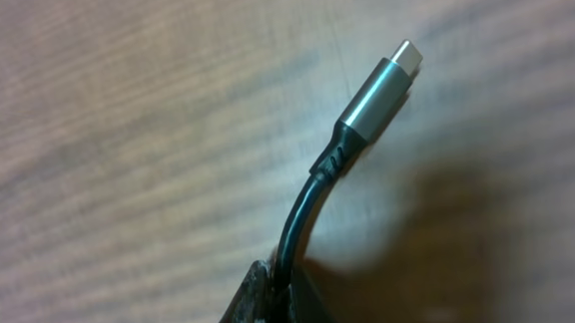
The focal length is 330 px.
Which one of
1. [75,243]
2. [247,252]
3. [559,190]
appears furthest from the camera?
[75,243]

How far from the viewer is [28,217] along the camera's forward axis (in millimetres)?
135

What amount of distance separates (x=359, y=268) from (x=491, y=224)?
1.50 inches

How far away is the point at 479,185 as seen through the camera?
8.9cm

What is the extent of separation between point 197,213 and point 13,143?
0.095 meters

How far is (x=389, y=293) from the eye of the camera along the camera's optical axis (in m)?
0.094

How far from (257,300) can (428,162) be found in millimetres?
60

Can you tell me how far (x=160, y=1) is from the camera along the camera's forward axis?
12.1 centimetres

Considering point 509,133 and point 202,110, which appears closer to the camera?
point 509,133

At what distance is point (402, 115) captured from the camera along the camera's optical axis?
0.313 ft

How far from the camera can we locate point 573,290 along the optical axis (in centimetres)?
8.2

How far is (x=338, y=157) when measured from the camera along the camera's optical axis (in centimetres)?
9.3

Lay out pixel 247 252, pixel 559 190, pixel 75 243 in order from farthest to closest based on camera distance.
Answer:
pixel 75 243
pixel 247 252
pixel 559 190

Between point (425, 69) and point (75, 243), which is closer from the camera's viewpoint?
point (425, 69)

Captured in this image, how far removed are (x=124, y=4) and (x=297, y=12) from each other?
0.235 ft

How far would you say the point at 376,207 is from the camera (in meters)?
0.096

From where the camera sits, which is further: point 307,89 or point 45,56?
point 45,56

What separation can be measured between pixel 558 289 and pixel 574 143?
38 millimetres

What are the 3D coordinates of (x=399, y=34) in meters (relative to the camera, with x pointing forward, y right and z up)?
(0.097, 0.034, 0.038)

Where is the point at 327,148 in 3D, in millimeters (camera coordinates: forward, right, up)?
(96, 12, 4)

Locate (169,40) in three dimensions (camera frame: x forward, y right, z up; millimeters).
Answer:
(119, -44, 45)

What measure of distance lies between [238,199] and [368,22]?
7.0 centimetres

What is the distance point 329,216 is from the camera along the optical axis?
10.0 cm
